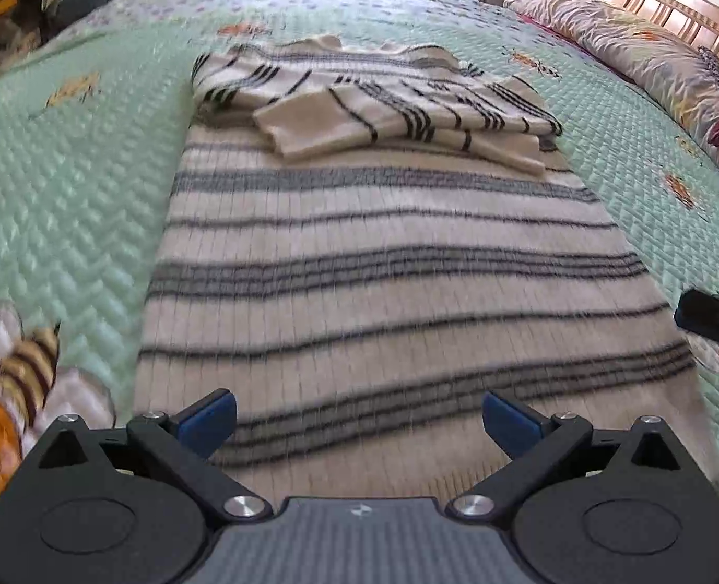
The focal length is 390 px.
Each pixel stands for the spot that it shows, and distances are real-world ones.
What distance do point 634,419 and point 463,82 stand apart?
1.464 feet

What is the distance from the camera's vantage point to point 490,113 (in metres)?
0.361

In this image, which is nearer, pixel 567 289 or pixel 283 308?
pixel 283 308

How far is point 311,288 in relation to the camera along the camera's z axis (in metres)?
0.216

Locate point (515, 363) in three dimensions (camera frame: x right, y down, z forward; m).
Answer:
(0.087, 0.039, 0.203)

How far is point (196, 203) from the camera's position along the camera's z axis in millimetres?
243

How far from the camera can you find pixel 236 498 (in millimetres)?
63

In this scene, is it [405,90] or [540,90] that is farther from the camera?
[540,90]

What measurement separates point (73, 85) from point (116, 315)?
1.525 ft

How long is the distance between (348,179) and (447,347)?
0.486 feet

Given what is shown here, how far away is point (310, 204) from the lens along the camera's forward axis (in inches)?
10.21

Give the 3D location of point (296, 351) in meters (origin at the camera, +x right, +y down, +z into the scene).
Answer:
(-0.031, 0.030, 0.192)

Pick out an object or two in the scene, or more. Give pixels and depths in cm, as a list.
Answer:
- green quilt (58, 211): 24.7 cm

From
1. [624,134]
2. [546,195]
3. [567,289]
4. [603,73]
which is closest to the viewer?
[567,289]

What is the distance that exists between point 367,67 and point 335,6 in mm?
525

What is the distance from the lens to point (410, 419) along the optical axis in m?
0.179

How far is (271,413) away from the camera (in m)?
0.172

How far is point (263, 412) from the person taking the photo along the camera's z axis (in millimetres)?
171
